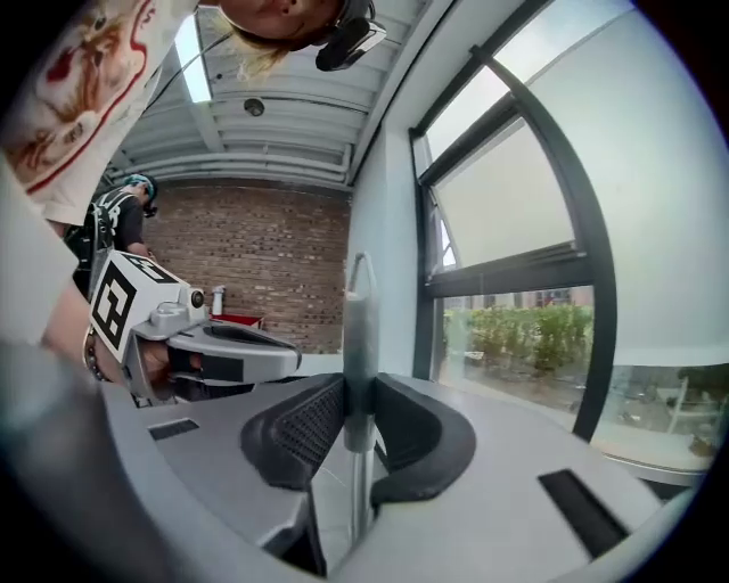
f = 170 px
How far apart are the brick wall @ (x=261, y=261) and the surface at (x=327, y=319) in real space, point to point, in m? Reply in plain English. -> About 1.04m, straight-line.
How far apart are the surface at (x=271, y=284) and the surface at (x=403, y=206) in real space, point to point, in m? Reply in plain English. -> About 1.60m, straight-line.
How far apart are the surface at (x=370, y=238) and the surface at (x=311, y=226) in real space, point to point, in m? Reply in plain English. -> About 1.07m, straight-line.
